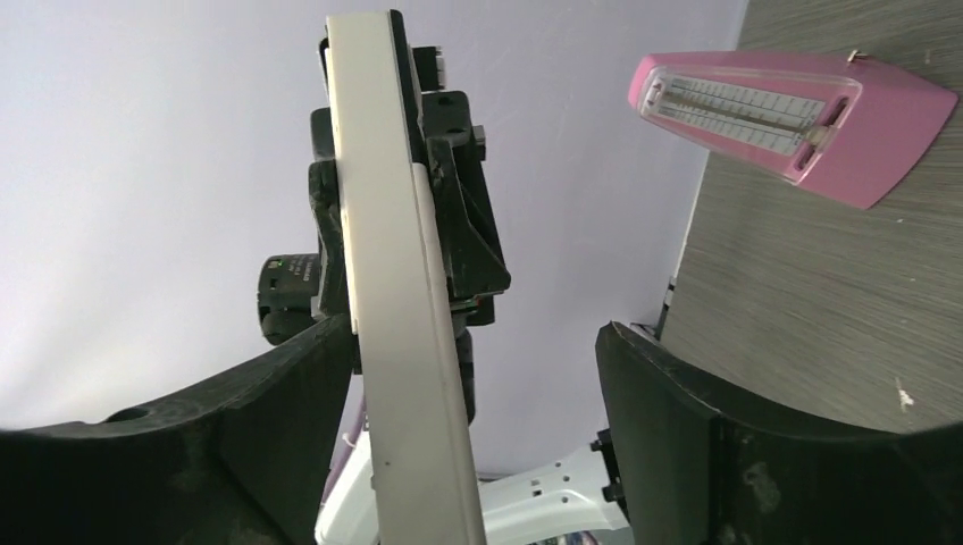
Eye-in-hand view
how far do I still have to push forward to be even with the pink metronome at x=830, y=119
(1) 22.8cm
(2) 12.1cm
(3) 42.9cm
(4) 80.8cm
(1) 22.8cm
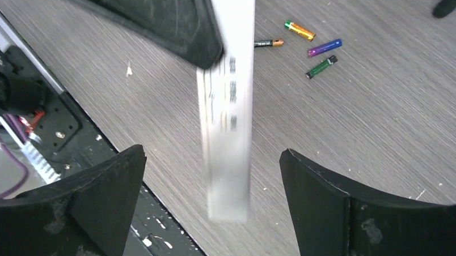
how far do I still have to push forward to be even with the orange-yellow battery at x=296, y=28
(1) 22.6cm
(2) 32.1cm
(1) 22.6cm
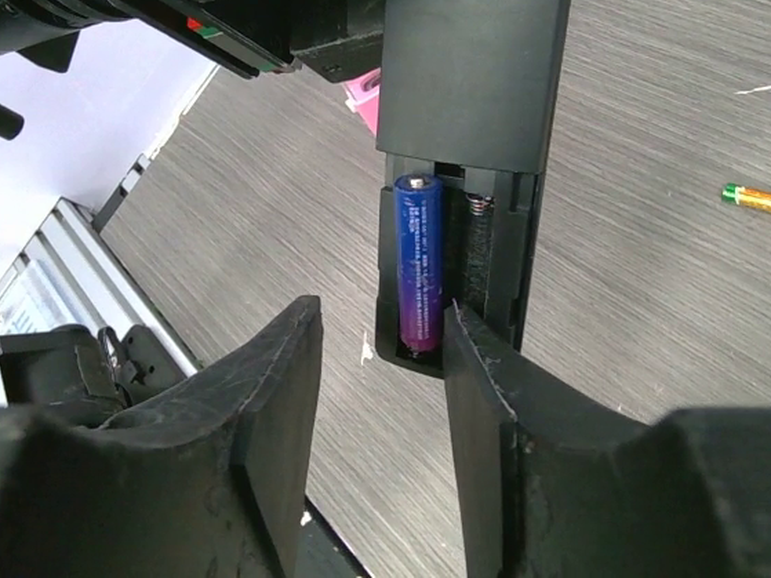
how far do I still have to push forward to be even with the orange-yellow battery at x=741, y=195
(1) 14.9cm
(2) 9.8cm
(1) 14.9cm
